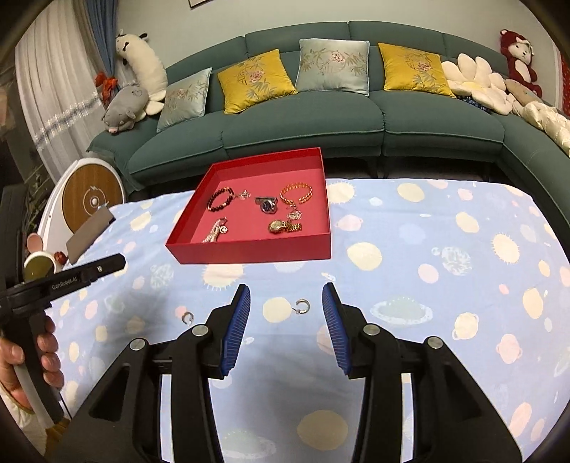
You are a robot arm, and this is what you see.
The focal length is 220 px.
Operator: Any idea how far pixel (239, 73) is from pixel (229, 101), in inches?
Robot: roughly 7.8in
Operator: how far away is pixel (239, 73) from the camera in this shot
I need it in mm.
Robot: roughly 1036mm
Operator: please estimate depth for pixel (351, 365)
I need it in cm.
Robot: roughly 6.3cm
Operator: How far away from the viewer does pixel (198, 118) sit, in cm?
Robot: roughly 111.2cm
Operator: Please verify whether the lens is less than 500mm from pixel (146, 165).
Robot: no
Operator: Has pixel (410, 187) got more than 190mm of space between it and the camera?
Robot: yes
